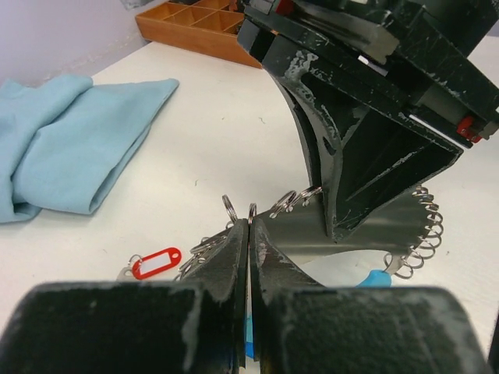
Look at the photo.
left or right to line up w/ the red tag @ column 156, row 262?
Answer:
For the red tag @ column 156, row 262, it's left.
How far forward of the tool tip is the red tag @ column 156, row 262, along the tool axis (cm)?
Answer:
5.1 cm ahead.
